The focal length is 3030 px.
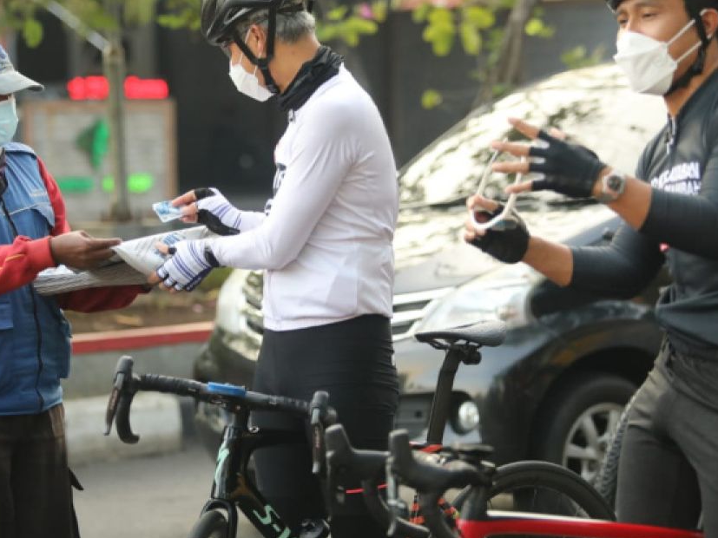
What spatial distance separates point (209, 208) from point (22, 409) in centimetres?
95

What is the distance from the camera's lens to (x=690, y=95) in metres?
6.57

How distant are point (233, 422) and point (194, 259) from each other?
42 cm

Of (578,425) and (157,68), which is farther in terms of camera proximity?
(157,68)

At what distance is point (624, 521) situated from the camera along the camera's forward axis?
692 cm

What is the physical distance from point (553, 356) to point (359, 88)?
4.34 m

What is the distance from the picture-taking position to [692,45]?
6540 millimetres

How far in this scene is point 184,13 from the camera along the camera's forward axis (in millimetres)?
20838

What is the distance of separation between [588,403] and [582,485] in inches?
146

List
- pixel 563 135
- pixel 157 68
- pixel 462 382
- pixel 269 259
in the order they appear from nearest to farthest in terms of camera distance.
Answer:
pixel 563 135
pixel 269 259
pixel 462 382
pixel 157 68

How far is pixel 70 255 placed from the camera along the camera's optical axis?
24.8 ft

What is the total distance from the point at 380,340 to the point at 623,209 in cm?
201

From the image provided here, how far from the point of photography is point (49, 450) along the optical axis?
26.2ft

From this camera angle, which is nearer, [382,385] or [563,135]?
[563,135]

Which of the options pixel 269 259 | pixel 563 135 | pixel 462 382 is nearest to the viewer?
pixel 563 135

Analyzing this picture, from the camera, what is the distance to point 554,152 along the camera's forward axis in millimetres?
5796

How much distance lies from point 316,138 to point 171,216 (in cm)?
93

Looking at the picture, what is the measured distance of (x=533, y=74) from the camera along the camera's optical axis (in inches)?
1579

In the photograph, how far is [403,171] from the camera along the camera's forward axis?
48.9ft

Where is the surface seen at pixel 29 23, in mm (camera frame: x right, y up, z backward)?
(-1909, 1419, -17481)

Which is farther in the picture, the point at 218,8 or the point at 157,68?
the point at 157,68

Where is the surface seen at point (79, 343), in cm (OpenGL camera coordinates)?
(-154, -41, -1662)

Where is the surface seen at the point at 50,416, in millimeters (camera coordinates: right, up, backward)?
(-819, -394, -8034)
